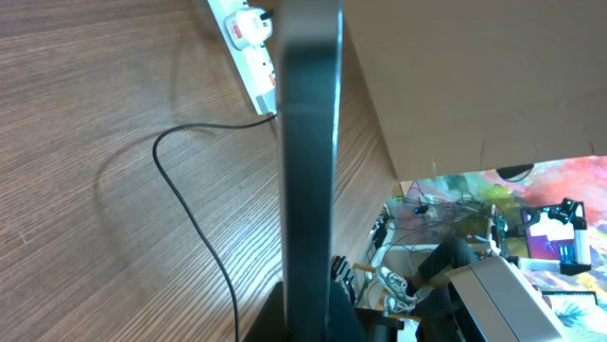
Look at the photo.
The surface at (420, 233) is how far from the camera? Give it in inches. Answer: Looks like 100.4 inches.
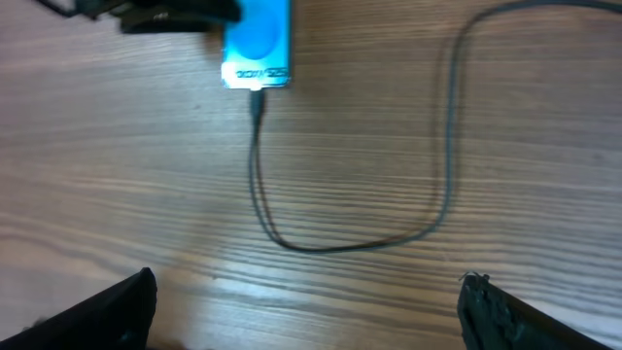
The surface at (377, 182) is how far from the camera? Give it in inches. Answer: Looks like 11.5 inches.
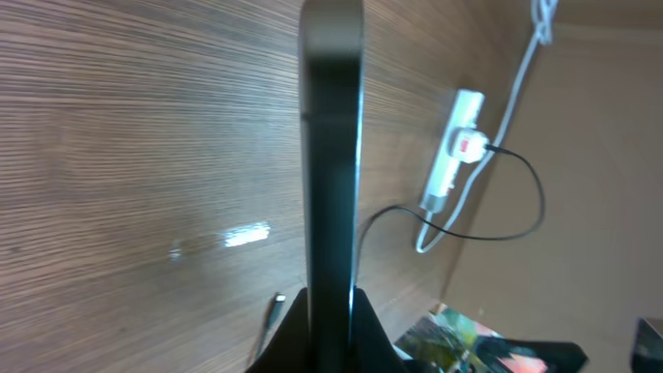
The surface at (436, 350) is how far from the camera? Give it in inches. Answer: Looks like 94.4 inches.
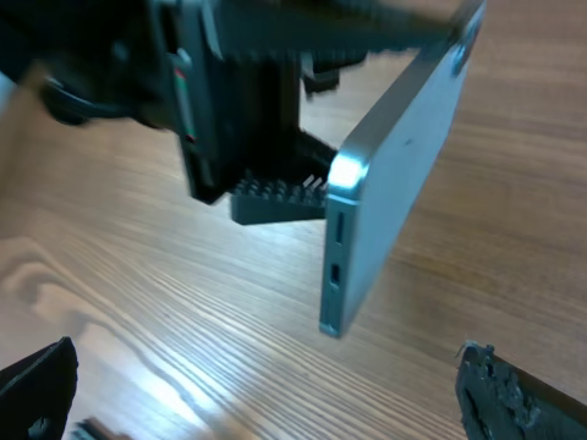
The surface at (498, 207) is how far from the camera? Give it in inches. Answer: Looks like 15.4 inches.
